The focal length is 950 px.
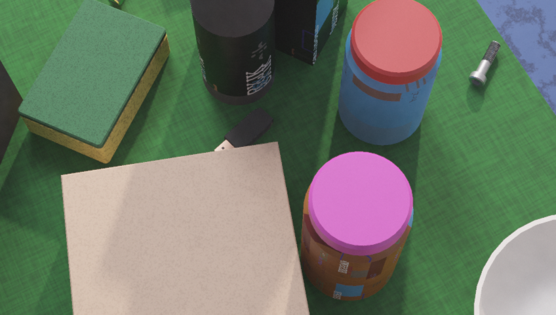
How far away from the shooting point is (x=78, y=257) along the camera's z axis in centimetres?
59.2

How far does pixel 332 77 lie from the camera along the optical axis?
2.301ft

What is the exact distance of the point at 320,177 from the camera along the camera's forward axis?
1.795 feet

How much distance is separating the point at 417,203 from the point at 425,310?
0.249 ft

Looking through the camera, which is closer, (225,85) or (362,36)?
(362,36)

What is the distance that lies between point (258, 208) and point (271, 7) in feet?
0.419

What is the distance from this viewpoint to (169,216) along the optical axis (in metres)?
0.602

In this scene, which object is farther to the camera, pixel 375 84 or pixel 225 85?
pixel 225 85

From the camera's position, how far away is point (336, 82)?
0.700 meters

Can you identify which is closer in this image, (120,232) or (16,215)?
(120,232)

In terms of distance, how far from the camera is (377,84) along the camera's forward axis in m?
0.597

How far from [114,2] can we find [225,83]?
4.84 inches

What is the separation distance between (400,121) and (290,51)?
0.110m

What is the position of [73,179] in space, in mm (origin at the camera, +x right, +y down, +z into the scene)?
(-132, 14, 612)

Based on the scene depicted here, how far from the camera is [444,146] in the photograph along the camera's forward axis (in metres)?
0.680

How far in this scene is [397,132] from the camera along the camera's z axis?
0.656m

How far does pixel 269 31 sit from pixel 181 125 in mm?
109

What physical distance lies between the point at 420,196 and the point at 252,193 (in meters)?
0.130

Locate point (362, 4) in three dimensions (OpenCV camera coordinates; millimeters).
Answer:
(65, -117, 725)

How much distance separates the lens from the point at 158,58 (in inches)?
27.02

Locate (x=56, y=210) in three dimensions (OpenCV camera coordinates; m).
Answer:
(-0.155, 0.037, 0.662)
